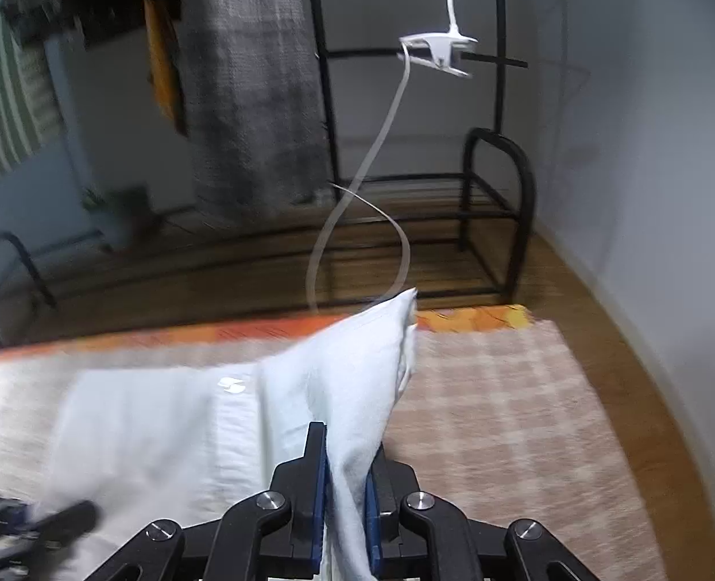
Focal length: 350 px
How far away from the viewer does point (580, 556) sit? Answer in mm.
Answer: 136 millimetres
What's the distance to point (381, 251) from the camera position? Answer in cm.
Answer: 99.2 centimetres
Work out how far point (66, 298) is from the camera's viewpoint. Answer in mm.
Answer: 920 millimetres
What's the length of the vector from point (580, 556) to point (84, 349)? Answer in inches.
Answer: 18.1 inches
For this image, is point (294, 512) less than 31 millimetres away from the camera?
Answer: no
